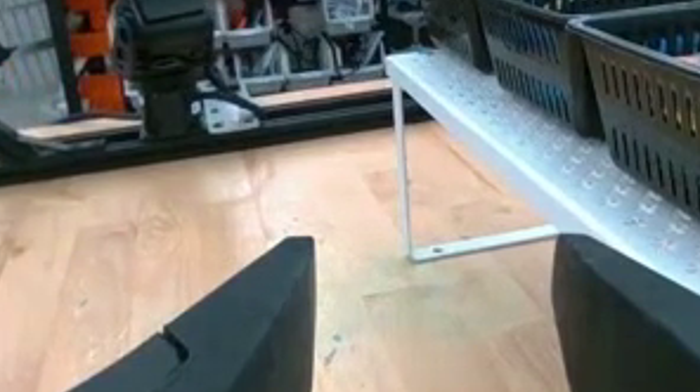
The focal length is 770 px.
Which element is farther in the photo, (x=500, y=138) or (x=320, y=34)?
(x=320, y=34)

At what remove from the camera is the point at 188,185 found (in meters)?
0.684

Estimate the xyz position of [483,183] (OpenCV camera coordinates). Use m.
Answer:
(0.110, -0.011, 0.629)

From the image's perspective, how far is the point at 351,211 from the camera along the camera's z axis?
60.0 centimetres

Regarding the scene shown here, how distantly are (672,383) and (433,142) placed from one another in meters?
0.653

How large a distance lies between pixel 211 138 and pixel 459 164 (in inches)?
9.63

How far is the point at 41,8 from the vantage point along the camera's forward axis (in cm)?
272.4

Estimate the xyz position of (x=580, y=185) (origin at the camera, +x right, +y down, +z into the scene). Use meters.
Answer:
(0.082, -0.004, 0.271)

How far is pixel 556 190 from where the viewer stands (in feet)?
0.886

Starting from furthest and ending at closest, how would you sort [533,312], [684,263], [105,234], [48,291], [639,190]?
[105,234]
[48,291]
[533,312]
[639,190]
[684,263]

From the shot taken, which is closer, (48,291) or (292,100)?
(48,291)

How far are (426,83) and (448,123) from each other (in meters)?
0.051

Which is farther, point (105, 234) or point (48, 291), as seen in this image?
point (105, 234)

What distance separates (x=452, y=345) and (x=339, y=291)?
9.2 centimetres

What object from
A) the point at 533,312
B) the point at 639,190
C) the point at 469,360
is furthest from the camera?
the point at 533,312

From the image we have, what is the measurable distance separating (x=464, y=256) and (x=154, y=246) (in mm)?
228

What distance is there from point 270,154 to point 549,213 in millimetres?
491

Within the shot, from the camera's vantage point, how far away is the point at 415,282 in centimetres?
49.4

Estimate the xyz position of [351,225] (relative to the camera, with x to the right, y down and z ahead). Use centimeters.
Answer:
(0.1, 2.1, 57.8)

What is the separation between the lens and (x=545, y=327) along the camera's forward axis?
1.431 ft

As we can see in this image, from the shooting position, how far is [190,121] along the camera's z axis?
2.453ft

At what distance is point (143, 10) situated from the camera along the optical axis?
670 millimetres

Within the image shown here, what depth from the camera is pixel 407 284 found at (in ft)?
1.615
